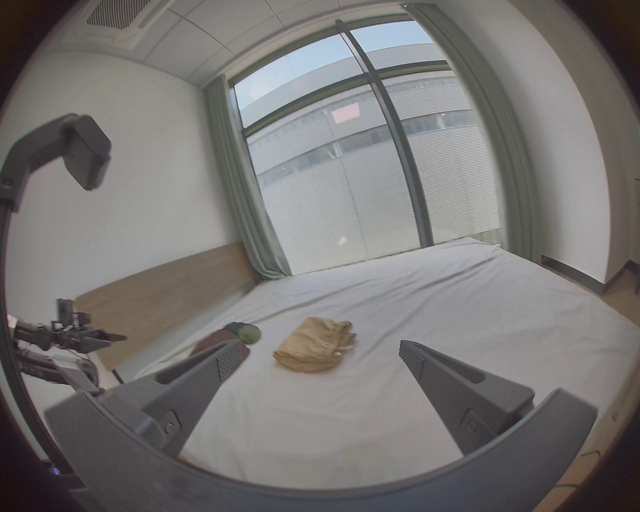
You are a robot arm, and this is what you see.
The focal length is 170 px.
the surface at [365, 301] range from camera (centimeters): 79
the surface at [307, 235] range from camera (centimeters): 165
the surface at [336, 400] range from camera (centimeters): 35
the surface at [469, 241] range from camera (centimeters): 106
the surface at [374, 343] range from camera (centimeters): 51
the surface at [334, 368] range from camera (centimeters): 46
